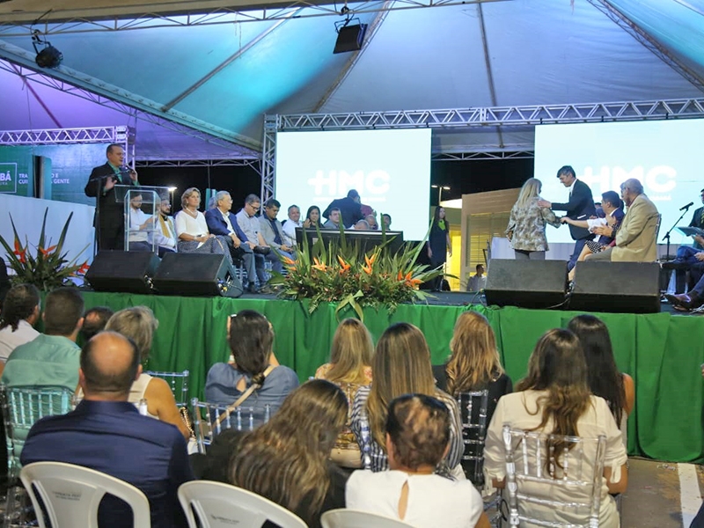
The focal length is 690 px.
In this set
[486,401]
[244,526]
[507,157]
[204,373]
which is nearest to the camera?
[244,526]

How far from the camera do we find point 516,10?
899cm

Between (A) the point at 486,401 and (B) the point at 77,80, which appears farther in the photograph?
(B) the point at 77,80

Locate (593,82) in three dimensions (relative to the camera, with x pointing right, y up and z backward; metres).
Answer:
(3.56, 2.68, -10.14)

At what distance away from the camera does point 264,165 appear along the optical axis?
11570mm

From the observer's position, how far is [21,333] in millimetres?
3844

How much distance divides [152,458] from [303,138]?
32.2 ft

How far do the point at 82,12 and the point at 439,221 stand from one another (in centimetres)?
551

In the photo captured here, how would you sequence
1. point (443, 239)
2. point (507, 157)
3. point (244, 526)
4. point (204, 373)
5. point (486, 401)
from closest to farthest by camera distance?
point (244, 526) < point (486, 401) < point (204, 373) < point (443, 239) < point (507, 157)

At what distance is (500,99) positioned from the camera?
36.2ft

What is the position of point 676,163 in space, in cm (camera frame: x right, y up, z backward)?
(444, 138, -943)

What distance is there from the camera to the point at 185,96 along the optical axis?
407 inches

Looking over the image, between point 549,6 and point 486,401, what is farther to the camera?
point 549,6

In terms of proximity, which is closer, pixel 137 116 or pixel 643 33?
pixel 643 33

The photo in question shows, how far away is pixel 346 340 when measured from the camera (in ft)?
10.0

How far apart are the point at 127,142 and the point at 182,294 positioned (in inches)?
292

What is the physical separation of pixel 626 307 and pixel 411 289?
1442 millimetres

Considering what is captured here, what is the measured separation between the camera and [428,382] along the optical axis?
8.22 ft

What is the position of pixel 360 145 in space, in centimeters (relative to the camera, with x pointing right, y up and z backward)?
(13, 190, -1103)

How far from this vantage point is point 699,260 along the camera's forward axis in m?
6.84

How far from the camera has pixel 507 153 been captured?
1488 centimetres

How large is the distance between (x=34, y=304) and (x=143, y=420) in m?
2.33

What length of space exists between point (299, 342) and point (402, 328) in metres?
2.63
